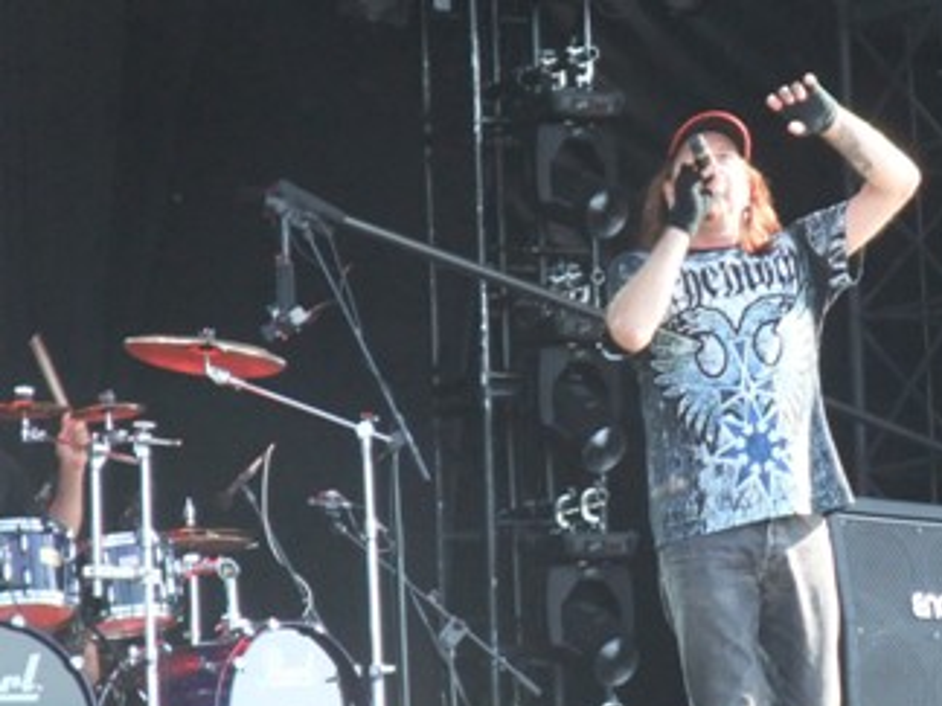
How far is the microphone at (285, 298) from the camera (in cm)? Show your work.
Edges: (288, 212), (270, 341)
Real span parallel to the image plane ≈ 39.5 cm
Span in the image = √((288 - 270)² + (341 - 212)²) = 130 px
Focal length ≈ 5890 px
Depth = focal length × real span / span in the image = 5890 × 39.5 / 130 = 1789.7 cm
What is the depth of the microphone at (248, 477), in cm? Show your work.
Edges: (274, 443), (218, 506)
Real span parallel to the image plane ≈ 29.9 cm
Span in the image = √((274 - 218)² + (506 - 443)²) = 84 px
Depth = focal length × real span / span in the image = 5890 × 29.9 / 84 = 2096.6 cm
